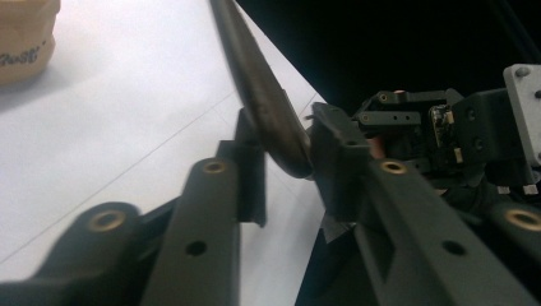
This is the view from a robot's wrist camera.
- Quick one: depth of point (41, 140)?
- 19.8 cm
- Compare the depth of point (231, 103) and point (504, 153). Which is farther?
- Point (231, 103)
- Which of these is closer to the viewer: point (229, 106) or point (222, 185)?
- Point (222, 185)
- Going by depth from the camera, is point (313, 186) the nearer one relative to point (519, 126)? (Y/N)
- N
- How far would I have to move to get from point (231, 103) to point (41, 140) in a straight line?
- 20.2 cm
